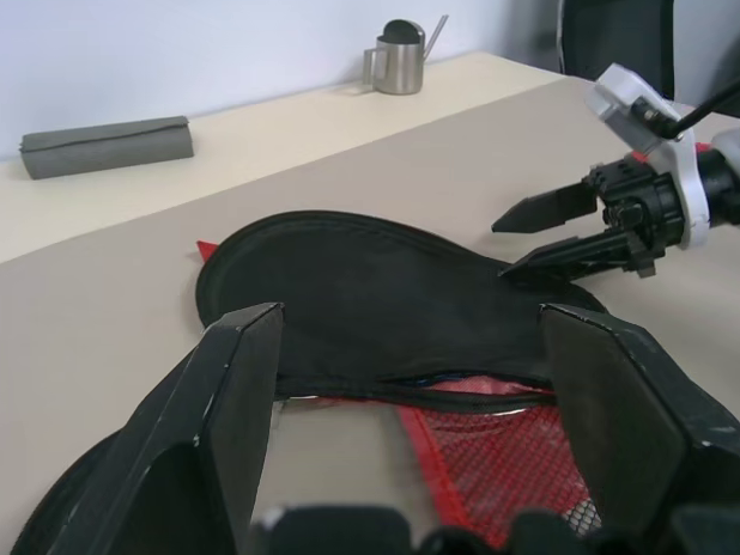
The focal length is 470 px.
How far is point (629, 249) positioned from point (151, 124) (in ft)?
1.645

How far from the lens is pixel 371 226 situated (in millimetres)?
391

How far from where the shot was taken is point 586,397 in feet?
0.275

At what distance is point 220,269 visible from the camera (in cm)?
34.3

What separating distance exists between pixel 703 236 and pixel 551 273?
94mm

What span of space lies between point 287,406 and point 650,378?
22.4 centimetres

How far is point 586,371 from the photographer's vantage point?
3.32 inches

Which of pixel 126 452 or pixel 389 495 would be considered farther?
pixel 389 495

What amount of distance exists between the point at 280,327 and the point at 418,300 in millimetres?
233

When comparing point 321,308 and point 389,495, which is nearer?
point 389,495

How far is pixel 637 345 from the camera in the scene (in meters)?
0.074

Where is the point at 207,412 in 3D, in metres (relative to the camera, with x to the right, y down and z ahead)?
(-0.022, 0.018, 0.061)

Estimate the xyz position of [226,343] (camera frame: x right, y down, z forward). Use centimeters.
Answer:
(-2.3, 1.1, 7.3)

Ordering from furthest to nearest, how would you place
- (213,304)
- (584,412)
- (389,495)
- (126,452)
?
(213,304) → (389,495) → (584,412) → (126,452)

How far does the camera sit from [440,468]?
22.8cm

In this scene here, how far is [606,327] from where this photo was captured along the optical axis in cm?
7.9

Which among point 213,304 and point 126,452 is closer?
point 126,452

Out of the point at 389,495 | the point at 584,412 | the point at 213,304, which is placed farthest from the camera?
the point at 213,304

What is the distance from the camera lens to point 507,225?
0.381 meters

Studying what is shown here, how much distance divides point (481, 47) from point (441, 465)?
0.884 metres

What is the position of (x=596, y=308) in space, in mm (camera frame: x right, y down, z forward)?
(156, 21, 318)

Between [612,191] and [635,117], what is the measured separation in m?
0.046

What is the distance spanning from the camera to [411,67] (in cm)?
69.6
